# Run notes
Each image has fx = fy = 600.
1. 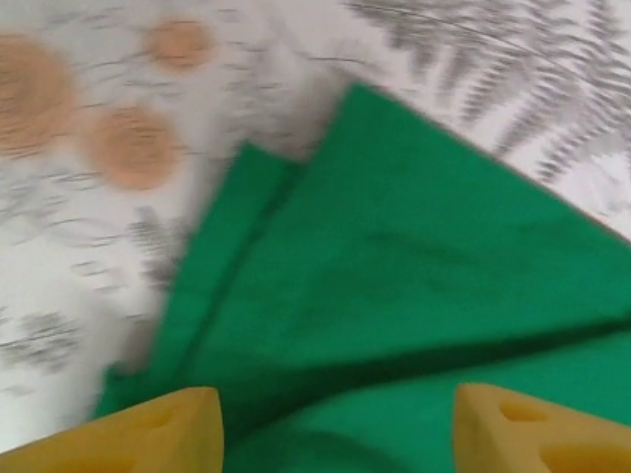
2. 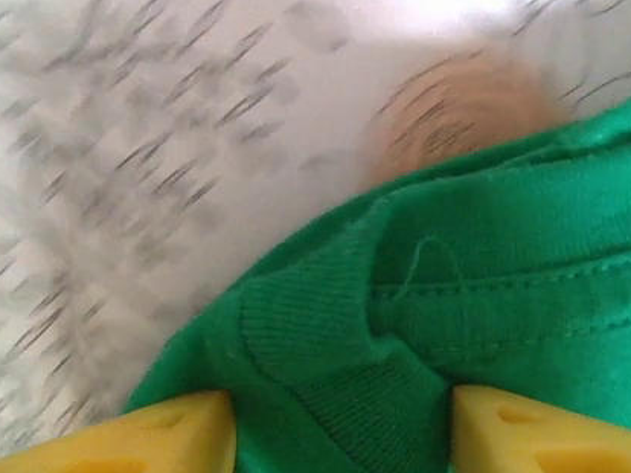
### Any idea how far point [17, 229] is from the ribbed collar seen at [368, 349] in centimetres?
5.3

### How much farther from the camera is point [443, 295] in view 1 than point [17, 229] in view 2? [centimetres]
12.1

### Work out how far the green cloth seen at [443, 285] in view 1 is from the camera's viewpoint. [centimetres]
20.6

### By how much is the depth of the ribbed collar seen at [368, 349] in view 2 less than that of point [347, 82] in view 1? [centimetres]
12.5

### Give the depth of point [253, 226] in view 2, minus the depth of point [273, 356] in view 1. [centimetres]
-9.8

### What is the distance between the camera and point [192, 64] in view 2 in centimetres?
8.6

